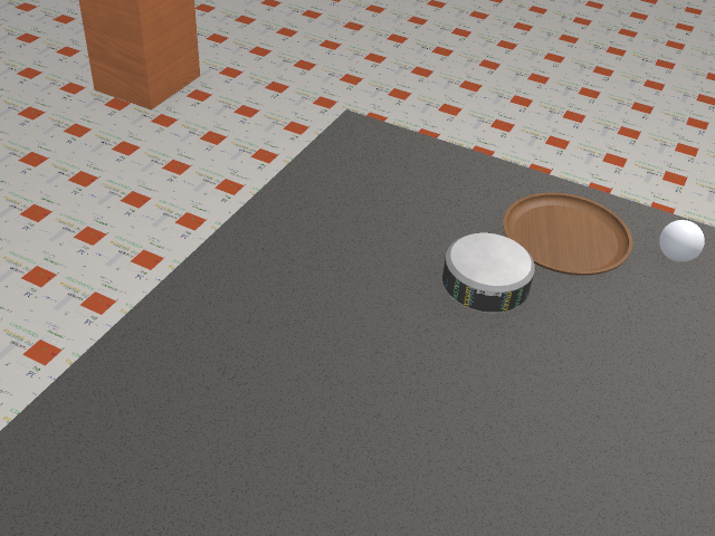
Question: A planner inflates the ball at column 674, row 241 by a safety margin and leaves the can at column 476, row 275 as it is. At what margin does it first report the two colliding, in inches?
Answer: 6 inches

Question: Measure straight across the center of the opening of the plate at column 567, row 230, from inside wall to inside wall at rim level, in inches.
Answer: 5 inches

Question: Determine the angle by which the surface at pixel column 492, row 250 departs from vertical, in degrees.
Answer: 90°

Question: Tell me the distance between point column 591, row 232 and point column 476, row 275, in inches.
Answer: 7 inches

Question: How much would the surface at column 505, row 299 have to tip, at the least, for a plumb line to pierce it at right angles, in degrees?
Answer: 90°

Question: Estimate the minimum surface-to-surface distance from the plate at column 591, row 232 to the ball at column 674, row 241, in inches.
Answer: 1 inch

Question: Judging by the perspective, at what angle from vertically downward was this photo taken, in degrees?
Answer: 49°

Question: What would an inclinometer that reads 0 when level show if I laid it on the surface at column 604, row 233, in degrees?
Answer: 0°

